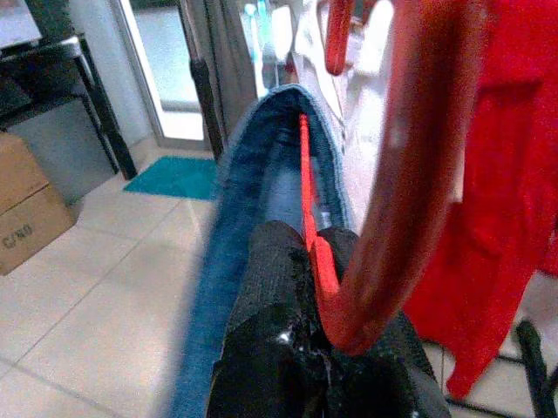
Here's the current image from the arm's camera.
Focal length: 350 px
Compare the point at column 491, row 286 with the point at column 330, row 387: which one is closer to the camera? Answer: The point at column 330, row 387
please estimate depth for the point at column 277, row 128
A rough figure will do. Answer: 20 centimeters
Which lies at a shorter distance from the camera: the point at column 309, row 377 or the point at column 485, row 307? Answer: The point at column 309, row 377
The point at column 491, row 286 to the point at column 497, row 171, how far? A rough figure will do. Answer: 17 centimeters
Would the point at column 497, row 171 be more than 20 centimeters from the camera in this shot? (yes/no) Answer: Yes
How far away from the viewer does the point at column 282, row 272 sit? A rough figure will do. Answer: 7 centimeters
